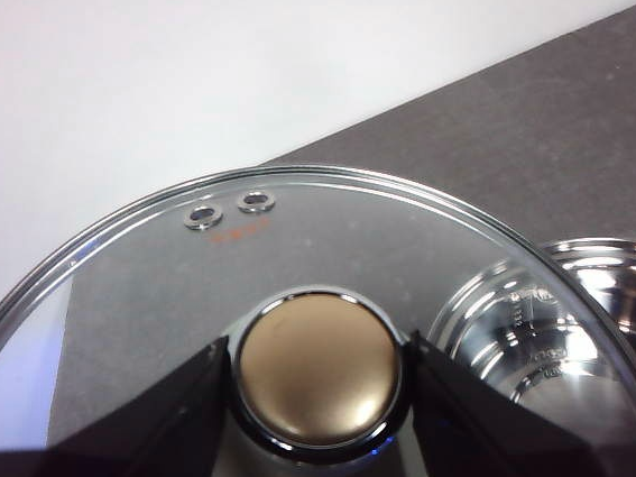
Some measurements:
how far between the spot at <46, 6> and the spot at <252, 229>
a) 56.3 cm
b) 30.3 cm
a)
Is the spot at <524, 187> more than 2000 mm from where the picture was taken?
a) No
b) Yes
a)
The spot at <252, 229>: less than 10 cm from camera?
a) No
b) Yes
a)
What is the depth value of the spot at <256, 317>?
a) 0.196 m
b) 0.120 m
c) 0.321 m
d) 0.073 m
b)
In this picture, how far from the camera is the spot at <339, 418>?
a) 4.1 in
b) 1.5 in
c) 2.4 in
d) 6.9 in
a)
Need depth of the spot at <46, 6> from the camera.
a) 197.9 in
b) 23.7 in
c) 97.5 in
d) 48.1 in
b)
